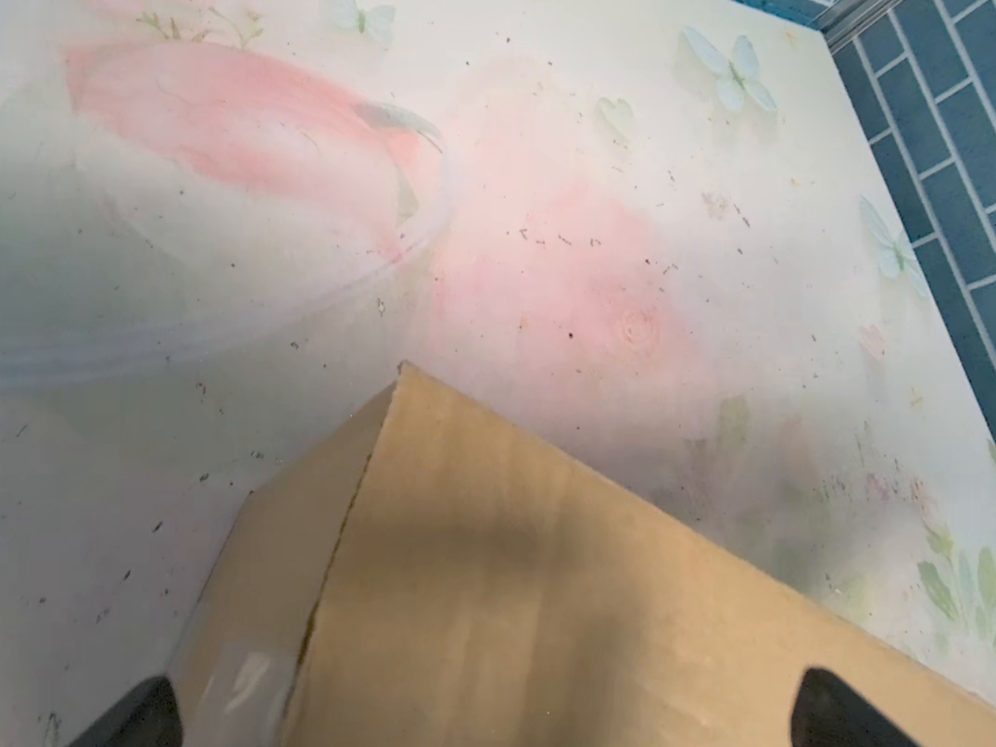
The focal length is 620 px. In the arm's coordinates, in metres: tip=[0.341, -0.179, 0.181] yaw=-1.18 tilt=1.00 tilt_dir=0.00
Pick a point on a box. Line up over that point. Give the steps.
Box: at (578, 648)
Going straight down, the gripper lands at: (466, 702)
Offset right in the image ≈ 0.022 m
Offset up in the image ≈ 0.007 m
Image right, in the arm's axes = (cos(yaw), sin(yaw)) = (cos(-1.18), sin(-1.18)) = (0.381, -0.925)
Image up, in the arm's axes = (-sin(yaw), cos(yaw)) = (0.925, 0.381)
Move = offset right × image right + offset up × image up = 0.022 × (0.381, -0.925) + 0.007 × (0.925, 0.381) = (0.015, -0.018) m
Target = tip + move = (0.341, -0.179) + (0.015, -0.018) = (0.356, -0.197) m
Length of the move = √(0.015² + (-0.018)²) = 0.023 m
Lined up before the move (within 0.02 m)? 0.023 ≥ 0.02, so no
